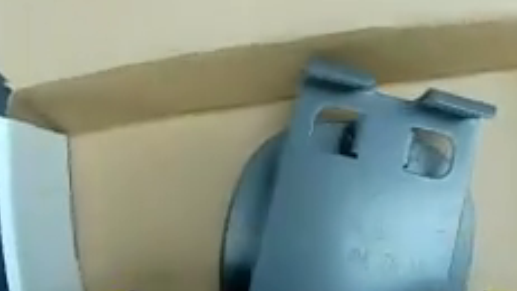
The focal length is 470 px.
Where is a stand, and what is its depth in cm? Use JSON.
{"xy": [350, 238], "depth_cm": 14.2}
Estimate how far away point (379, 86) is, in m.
0.17
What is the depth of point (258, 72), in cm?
14.6
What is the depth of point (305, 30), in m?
0.13
